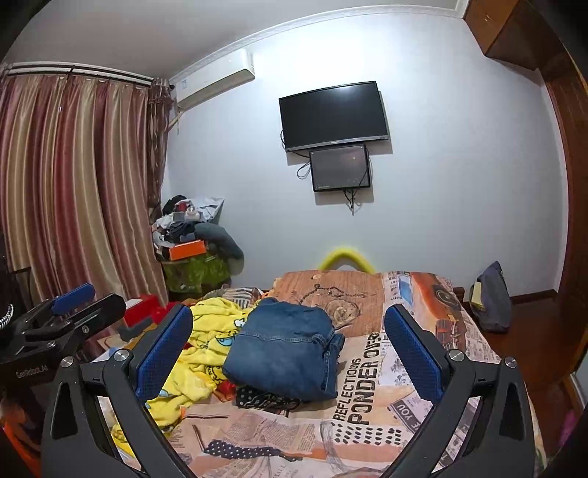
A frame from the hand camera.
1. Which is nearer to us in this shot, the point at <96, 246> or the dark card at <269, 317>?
I can't find the dark card in this picture.
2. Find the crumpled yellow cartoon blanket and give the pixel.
<206, 353>
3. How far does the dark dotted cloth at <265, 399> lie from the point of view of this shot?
0.40 m
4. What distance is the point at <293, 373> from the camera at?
0.38 m
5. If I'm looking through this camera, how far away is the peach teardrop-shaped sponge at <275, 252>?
There isn't a peach teardrop-shaped sponge in this view.
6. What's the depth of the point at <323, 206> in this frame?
1.60 m
